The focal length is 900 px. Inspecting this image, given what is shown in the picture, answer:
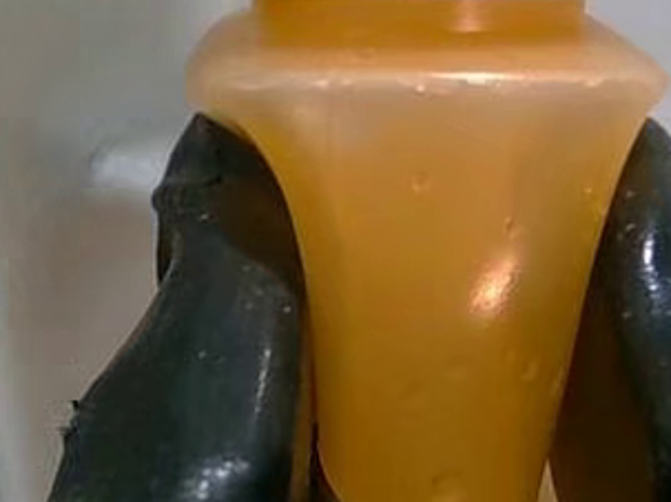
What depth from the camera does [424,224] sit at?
0.219ft

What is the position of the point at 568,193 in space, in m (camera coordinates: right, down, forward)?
(0.018, -0.004, 0.068)

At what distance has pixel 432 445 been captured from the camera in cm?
7.6

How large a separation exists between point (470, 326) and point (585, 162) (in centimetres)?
1.5

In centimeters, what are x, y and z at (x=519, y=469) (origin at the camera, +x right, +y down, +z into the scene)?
(1.6, 1.8, 7.9)

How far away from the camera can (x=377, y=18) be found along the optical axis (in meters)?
0.07

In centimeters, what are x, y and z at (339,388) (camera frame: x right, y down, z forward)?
(0.0, 1.1, 7.3)

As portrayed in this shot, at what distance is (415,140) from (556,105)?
0.42 inches

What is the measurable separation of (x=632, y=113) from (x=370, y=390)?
0.03 metres

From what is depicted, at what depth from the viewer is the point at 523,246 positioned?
0.224ft

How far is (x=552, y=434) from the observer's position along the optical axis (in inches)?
3.14

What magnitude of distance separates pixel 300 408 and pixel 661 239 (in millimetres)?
30

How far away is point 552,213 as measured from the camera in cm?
6.8

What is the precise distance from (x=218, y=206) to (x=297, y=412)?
0.02 meters

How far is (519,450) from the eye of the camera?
78mm

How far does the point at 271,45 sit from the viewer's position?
69 mm

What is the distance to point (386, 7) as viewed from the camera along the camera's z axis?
0.216 ft

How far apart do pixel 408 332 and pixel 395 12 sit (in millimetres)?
24
